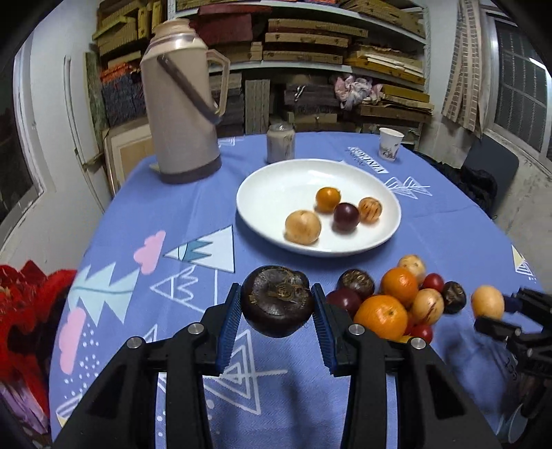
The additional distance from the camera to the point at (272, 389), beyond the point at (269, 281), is 4 cm.
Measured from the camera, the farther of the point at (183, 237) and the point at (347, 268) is the point at (183, 237).
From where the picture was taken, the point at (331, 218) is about 31 cm away.
